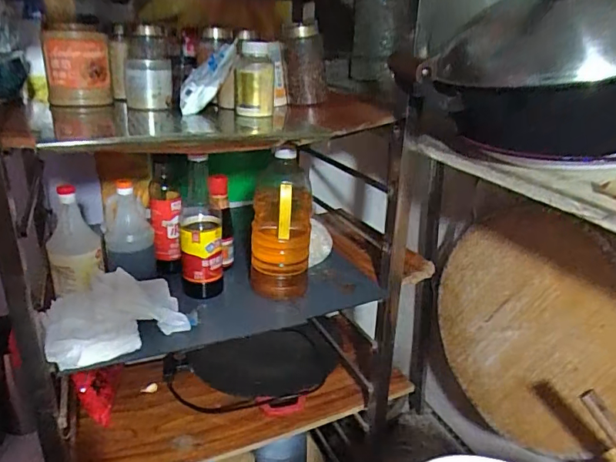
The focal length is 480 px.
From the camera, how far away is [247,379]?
1.231 m

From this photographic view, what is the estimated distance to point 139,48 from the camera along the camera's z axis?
3.157 ft

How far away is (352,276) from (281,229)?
205 millimetres

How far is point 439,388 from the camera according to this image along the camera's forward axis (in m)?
1.369

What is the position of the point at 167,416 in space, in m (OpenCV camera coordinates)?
(-0.313, 0.413, 1.050)

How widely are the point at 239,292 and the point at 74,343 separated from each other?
33.0 centimetres

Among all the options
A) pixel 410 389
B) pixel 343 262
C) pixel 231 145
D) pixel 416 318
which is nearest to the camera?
pixel 231 145

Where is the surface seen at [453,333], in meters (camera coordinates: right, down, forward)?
(0.316, 0.224, 1.060)

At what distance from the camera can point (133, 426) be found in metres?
1.010

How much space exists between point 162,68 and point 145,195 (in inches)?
9.67

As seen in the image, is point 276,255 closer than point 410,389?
Yes

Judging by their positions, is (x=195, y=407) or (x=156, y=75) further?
(x=195, y=407)

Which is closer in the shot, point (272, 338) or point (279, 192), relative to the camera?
point (279, 192)

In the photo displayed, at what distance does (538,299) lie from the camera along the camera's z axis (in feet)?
2.875

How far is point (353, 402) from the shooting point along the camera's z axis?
110.6cm

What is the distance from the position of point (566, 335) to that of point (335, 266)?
0.423 metres

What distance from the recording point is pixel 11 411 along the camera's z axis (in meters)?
1.041

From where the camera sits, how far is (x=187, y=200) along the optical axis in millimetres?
938

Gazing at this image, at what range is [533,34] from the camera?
0.580 meters

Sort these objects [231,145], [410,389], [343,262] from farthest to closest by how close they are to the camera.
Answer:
[410,389] > [343,262] > [231,145]

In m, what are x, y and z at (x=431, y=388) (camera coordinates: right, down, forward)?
(0.349, 0.447, 1.379)

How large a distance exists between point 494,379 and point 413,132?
528mm

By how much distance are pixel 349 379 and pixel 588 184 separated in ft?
2.359
